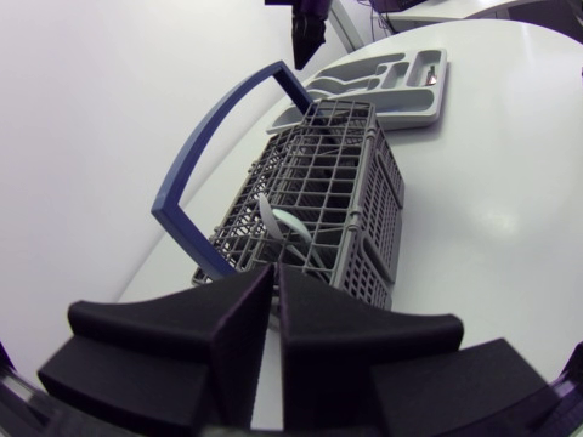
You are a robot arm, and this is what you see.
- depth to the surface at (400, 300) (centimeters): 24.5
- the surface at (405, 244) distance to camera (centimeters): 28.2
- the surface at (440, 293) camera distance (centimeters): 22.5
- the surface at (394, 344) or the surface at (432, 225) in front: surface at (394, 344)
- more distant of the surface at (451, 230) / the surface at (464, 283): surface at (451, 230)
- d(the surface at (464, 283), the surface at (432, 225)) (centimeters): 8.1
